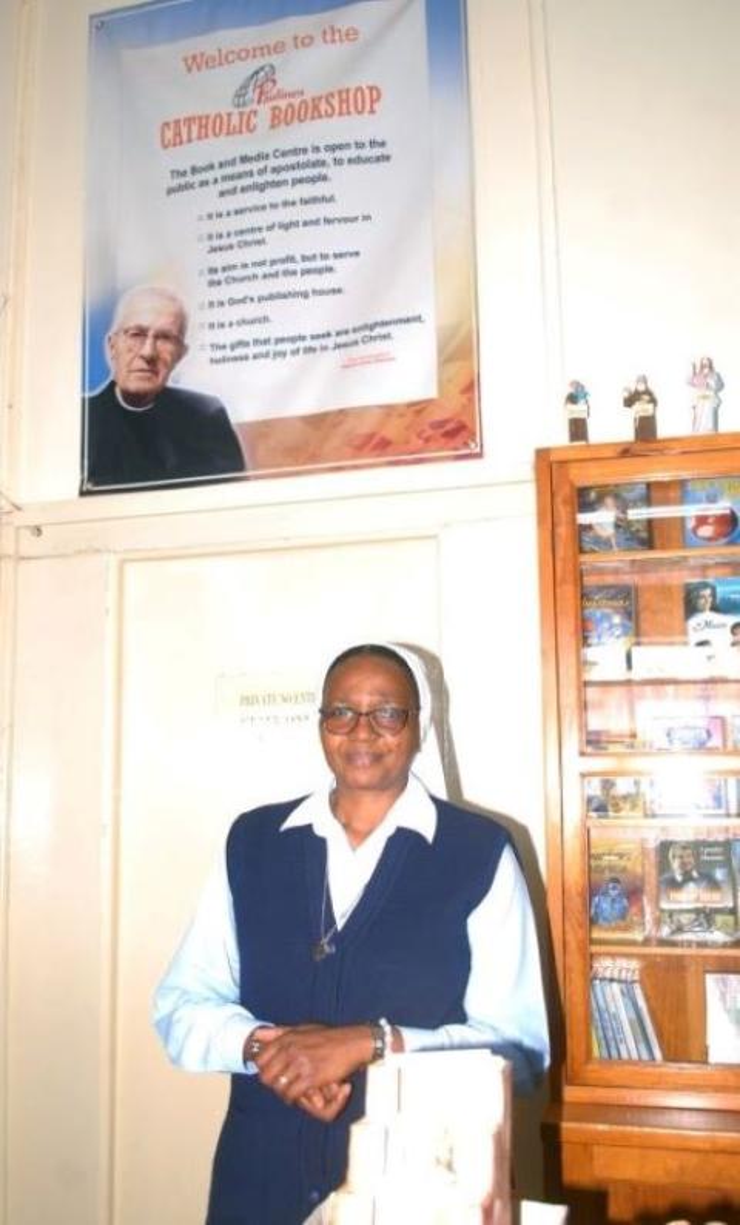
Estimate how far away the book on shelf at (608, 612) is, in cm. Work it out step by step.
Edge pixels: (604, 584), (604, 646)
Real size ~ 14.0 cm
Size in the image = 646 - 584 = 62 px
Focal length ~ 960 px
Depth = focal length * real size / size in the image = 960 * 14.0 / 62 = 216.8 cm
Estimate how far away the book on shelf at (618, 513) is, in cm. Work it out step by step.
Edge pixels: (577, 518), (648, 518)
Real size ~ 16.0 cm
Size in the image = 648 - 577 = 71 px
Depth = focal length * real size / size in the image = 960 * 16.0 / 71 = 216.3 cm
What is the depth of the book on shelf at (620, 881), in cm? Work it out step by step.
Edge pixels: (611, 835), (612, 938)
Real size ~ 22.3 cm
Size in the image = sqrt((612 - 611)**2 + (938 - 835)**2) = 103 px
Depth = focal length * real size / size in the image = 960 * 22.3 / 103 = 207.8 cm
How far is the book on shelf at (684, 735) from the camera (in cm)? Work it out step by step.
Edge pixels: (644, 734), (725, 732)
Real size ~ 17.7 cm
Size in the image = sqrt((725 - 644)**2 + (734 - 732)**2) = 81 px
Depth = focal length * real size / size in the image = 960 * 17.7 / 81 = 209.8 cm
